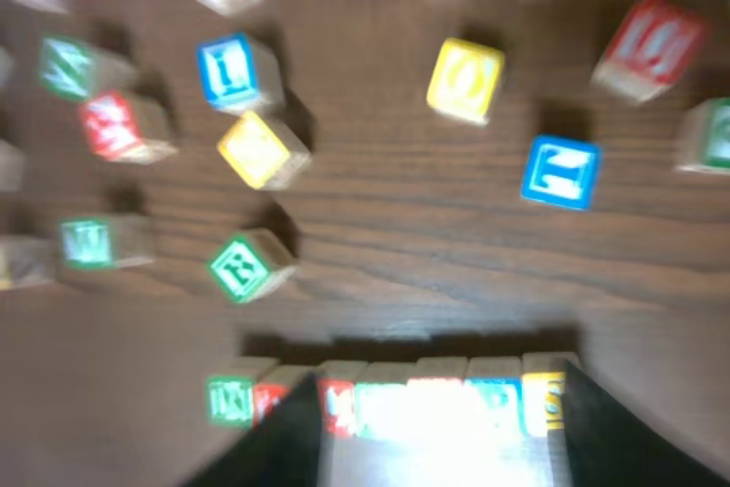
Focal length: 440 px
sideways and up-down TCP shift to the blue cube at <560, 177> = Right: 2.4 inches; up: 0.5 inches.
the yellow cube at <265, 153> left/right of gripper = Left.
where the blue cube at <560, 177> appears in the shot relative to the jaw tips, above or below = Above.
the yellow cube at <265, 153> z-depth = 9.2 inches.
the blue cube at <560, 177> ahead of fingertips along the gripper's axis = 5.0 inches.
